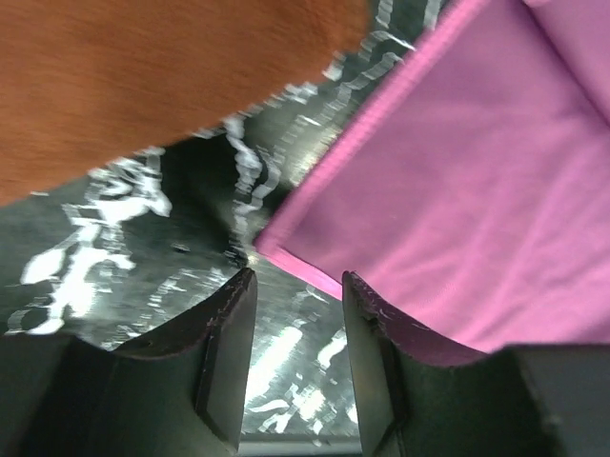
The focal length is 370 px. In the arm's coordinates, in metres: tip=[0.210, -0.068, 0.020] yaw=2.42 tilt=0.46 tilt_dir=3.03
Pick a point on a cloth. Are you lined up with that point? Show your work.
Cloth: at (460, 194)
Where the gripper would land: (290, 261)
Gap right in the image ~ 0.087 m
Gap up in the image ~ 0.016 m
Image right, in the arm's axes = (cos(yaw), sin(yaw)) = (cos(2.42), sin(2.42)) = (-0.751, 0.661)
Image up, in the arm's axes = (-sin(yaw), cos(yaw)) = (-0.661, -0.751)
Move = gap right * image right + gap up * image up = 0.087 * (-0.751, 0.661) + 0.016 * (-0.661, -0.751) = (-0.076, 0.045) m
Target = tip + move = (0.210, -0.068) + (-0.076, 0.045) = (0.134, -0.023) m
Distance to move = sqrt((-0.076)**2 + 0.045**2) = 0.088 m
Lined up (within 0.02 m)? 0.088 >= 0.02, so no
